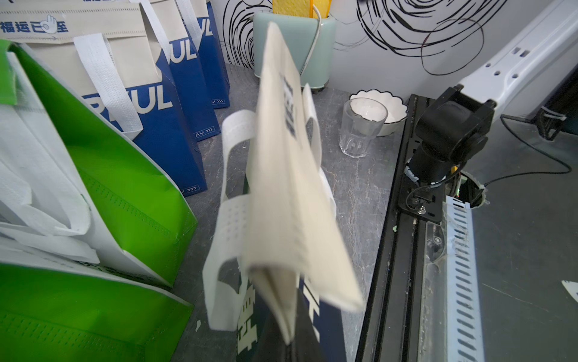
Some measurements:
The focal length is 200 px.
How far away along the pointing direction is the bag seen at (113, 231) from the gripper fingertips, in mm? 86 mm.
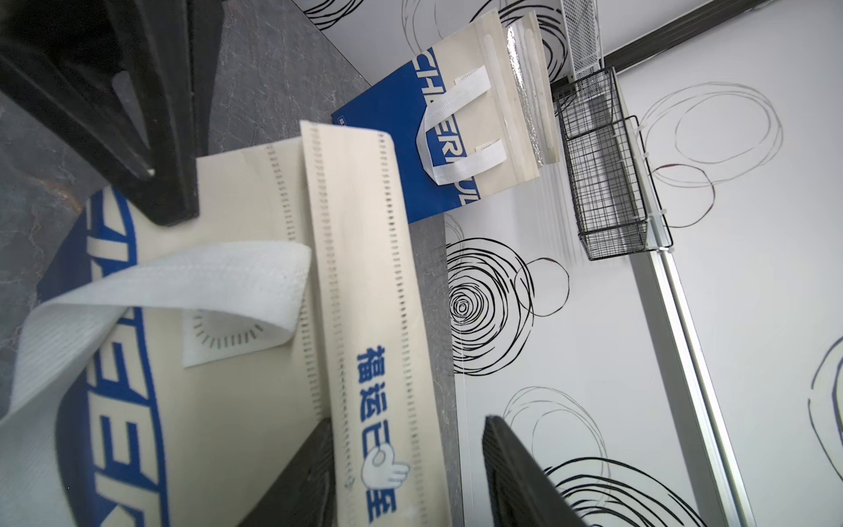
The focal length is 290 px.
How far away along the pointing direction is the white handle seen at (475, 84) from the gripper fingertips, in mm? 362 mm.
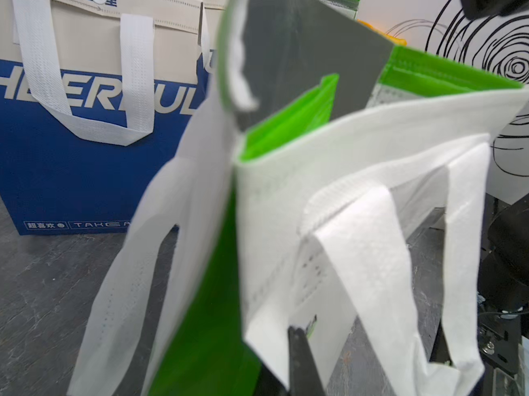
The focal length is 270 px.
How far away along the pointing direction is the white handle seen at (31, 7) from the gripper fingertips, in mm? 204 mm.
